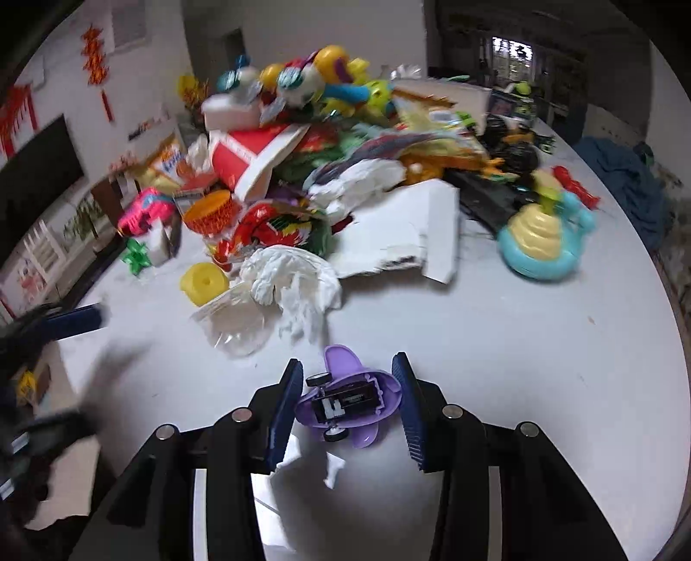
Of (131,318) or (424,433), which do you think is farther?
(131,318)

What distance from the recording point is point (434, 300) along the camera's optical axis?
6.40 inches

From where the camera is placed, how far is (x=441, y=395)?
84 millimetres

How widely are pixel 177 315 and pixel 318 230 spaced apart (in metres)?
0.127

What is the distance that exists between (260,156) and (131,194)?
2.436m

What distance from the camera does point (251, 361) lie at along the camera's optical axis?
14.6cm

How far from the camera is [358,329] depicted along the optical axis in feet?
0.507

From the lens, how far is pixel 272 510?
0.301 feet

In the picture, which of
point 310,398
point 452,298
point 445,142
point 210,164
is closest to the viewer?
point 310,398

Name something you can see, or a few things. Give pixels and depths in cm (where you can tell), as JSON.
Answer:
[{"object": "small purple wheeled toy", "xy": [350, 397], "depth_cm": 10.1}, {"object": "torn white carton", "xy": [410, 224], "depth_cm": 17.7}, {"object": "yellow cylinder", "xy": [203, 282], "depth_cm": 16.7}, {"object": "crumpled white tissue", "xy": [294, 276], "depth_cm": 15.8}, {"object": "clear plastic wrapper", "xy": [238, 328]}]

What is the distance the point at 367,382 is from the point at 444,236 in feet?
0.385

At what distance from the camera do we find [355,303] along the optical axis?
0.167m

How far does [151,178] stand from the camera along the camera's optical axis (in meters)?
0.232

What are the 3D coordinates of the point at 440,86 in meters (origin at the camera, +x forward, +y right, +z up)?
(0.329, 0.161, 0.372)

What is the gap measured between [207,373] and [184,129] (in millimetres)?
2974

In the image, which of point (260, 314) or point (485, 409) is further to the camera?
point (260, 314)

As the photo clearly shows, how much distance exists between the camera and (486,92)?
1.015 ft

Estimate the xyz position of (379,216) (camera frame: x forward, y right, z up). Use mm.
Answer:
(190, 24, 62)
